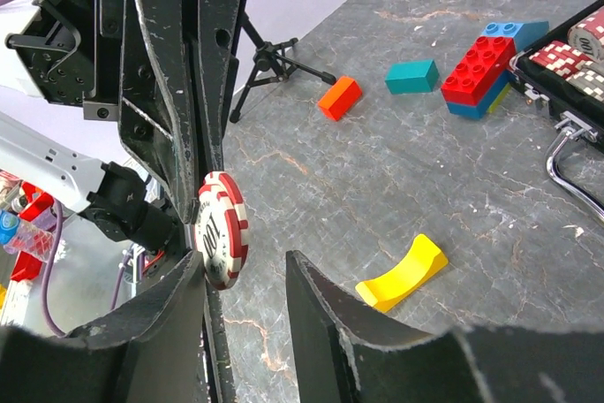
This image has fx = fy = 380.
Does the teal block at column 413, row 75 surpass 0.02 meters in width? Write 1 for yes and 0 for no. 1
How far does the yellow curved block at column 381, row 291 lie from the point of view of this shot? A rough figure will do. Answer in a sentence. I'd say 0.33 meters.
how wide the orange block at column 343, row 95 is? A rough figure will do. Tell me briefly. 0.04 meters wide.
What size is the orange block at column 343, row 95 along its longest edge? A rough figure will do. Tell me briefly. close to 0.06 meters
